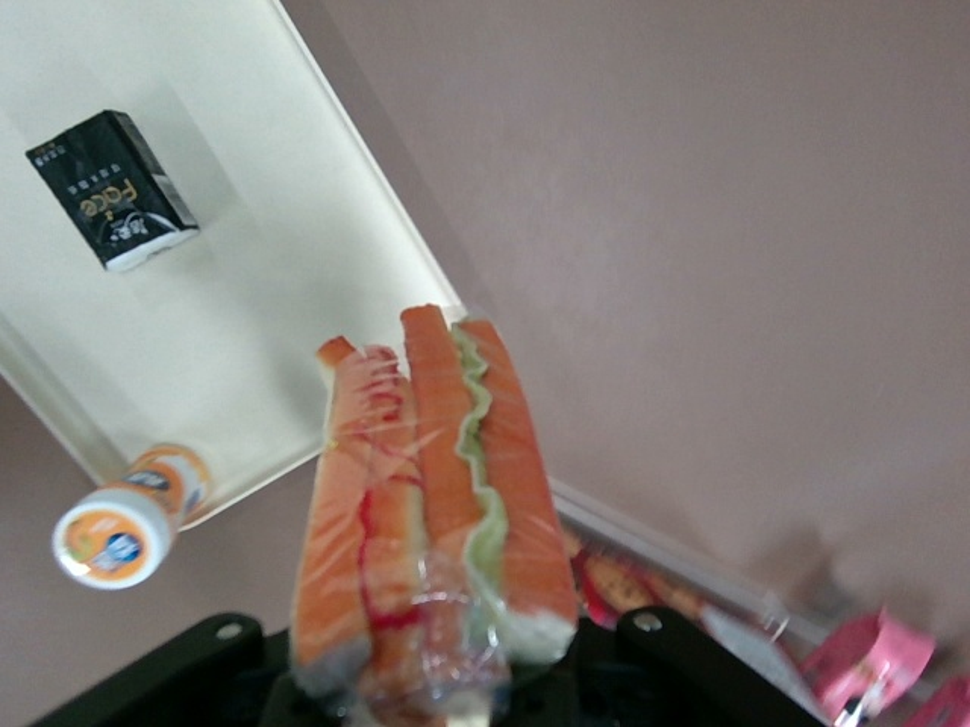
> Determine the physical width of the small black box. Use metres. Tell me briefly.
About 0.06 m, judging by the image.
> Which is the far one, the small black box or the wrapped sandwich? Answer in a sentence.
The small black box sits farther back.
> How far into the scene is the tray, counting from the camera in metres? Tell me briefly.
Depth: 0.38 m.
